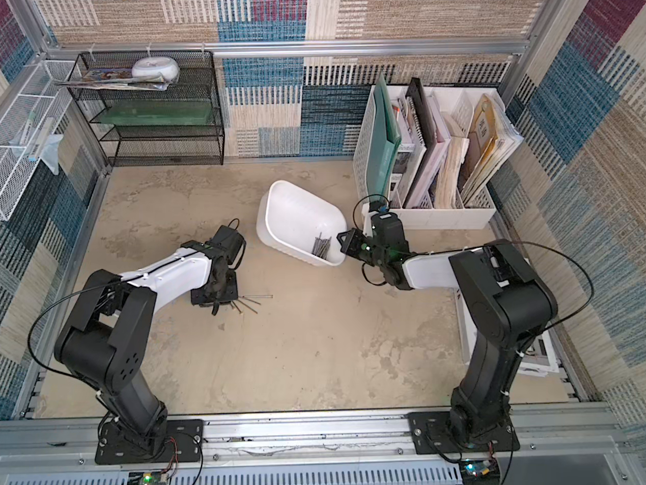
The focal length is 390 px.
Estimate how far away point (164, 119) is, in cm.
95.4
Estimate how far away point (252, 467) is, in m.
0.73
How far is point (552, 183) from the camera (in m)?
0.92
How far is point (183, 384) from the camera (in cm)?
82.0
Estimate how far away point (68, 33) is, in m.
0.93
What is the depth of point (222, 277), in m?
0.73
